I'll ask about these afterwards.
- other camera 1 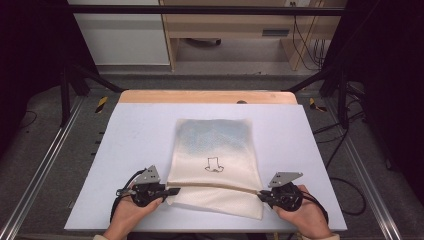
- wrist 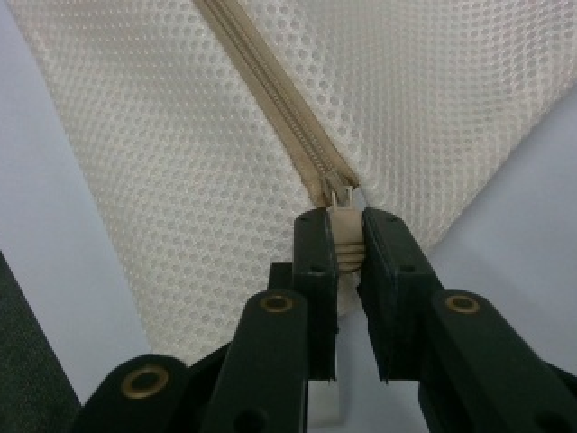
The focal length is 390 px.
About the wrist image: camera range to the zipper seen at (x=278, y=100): 4.1 inches
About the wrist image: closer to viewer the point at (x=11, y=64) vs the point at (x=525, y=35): The point at (x=525, y=35)
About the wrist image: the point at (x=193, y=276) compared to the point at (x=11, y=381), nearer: The point at (x=193, y=276)
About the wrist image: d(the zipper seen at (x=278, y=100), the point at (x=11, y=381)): 7.4 inches
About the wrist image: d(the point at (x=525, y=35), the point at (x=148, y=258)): 6.1 inches
